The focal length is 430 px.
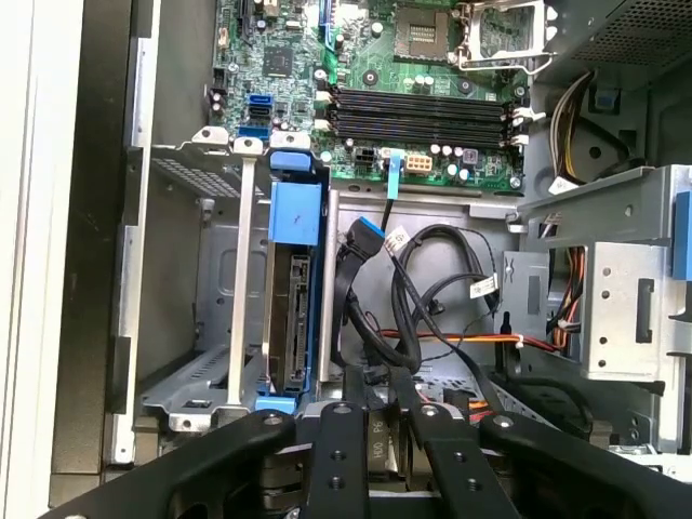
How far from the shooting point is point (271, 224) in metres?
0.18

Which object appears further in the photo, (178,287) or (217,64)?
(217,64)

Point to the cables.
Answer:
(434, 281)

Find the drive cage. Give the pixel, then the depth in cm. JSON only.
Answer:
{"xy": [204, 325], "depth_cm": 33.5}

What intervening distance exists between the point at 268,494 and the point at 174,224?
20.6 cm

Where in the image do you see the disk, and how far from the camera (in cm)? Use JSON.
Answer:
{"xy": [288, 325], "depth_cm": 18.9}

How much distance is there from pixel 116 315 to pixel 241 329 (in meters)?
0.05

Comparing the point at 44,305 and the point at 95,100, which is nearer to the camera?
the point at 95,100

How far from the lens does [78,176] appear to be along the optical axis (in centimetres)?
16.5

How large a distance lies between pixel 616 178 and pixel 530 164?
0.437ft

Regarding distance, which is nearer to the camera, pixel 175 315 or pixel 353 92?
pixel 175 315

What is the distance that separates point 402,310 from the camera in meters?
0.30

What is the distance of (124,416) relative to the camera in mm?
172

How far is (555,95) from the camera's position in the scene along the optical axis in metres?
0.35

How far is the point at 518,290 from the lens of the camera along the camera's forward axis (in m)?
0.29

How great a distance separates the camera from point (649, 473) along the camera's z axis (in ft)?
0.28

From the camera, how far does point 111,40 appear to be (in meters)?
0.17

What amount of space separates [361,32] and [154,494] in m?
0.34

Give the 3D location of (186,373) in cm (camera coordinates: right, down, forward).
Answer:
(-9.0, 6.1, 23.9)

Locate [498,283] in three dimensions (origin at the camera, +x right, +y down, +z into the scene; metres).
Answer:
(0.107, 0.014, 0.301)
